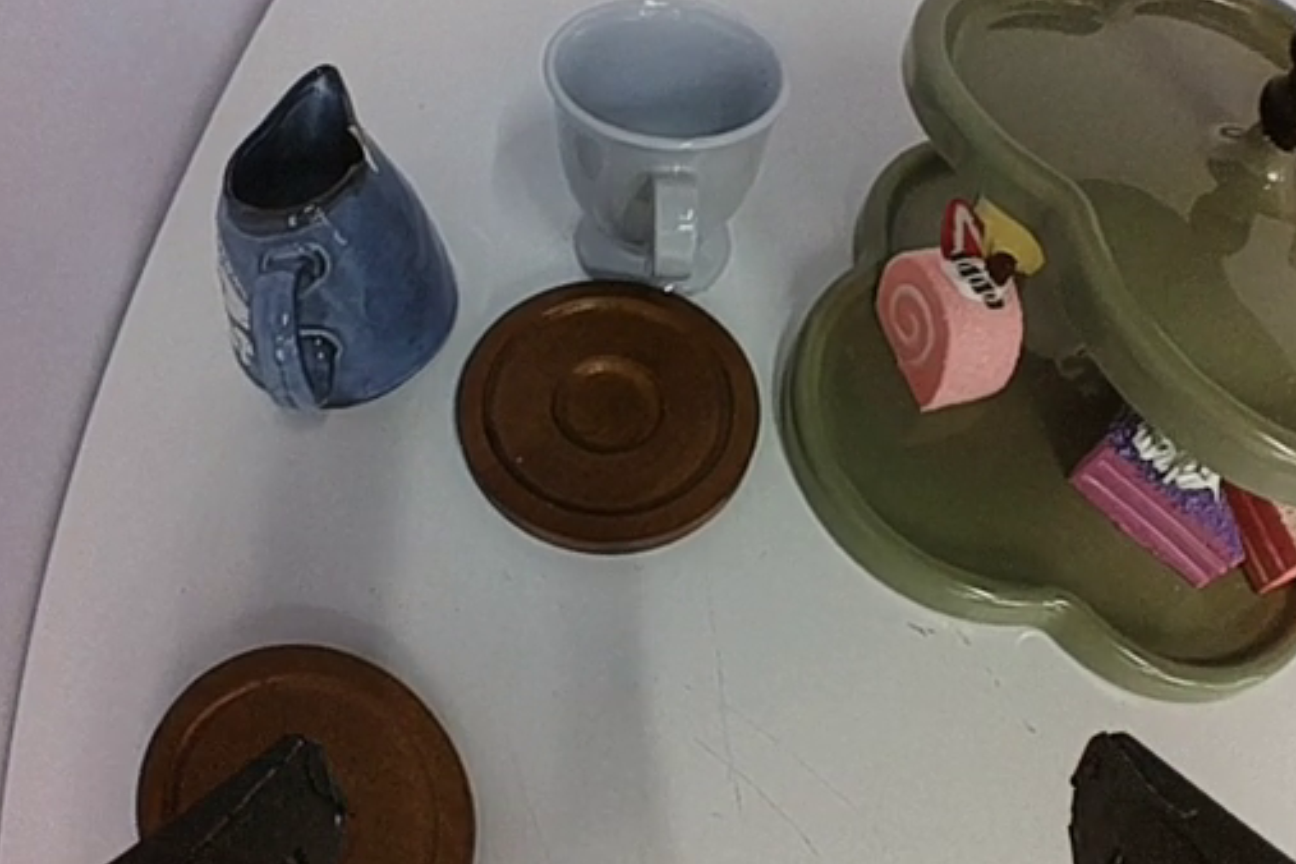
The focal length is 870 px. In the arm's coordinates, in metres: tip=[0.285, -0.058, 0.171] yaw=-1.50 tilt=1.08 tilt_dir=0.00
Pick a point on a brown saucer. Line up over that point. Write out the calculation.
Brown saucer: pixel (609, 400)
Going straight down, the gripper lands at: (632, 856)
Error right in the picture ≈ -0.016 m
Error up in the picture ≈ 0.158 m
Picture right, in the arm's axes = (cos(yaw), sin(yaw)) = (cos(-1.50), sin(-1.50)) = (0.071, -0.997)
Picture up, in the arm's axes = (-sin(yaw), cos(yaw)) = (0.997, 0.071)
Move = error right × picture right + error up × picture up = -0.016 × (0.071, -0.997) + 0.158 × (0.997, 0.071) = (0.156, 0.027) m
Target = tip + move = (0.285, -0.058) + (0.156, 0.027) = (0.441, -0.031) m
Length of the move = √(0.156² + 0.027²) = 0.158 m
Lined up before the move (within 0.02 m)? 0.158 ≥ 0.02, so no
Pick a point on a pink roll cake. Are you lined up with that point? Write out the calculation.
Pink roll cake: pixel (949, 323)
Going straight down, the gripper lands at: (632, 856)
Error right in the picture ≈ 0.100 m
Error up in the picture ≈ 0.171 m
Picture right, in the arm's axes = (cos(yaw), sin(yaw)) = (cos(-1.50), sin(-1.50)) = (0.071, -0.997)
Picture up, in the arm's axes = (-sin(yaw), cos(yaw)) = (0.997, 0.071)
Move = error right × picture right + error up × picture up = 0.100 × (0.071, -0.997) + 0.171 × (0.997, 0.071) = (0.178, -0.088) m
Target = tip + move = (0.285, -0.058) + (0.178, -0.088) = (0.463, -0.146) m
Length of the move = √(0.178² + (-0.088)²) = 0.199 m
Lined up (within 0.02 m)? 0.199 ≥ 0.02, so no
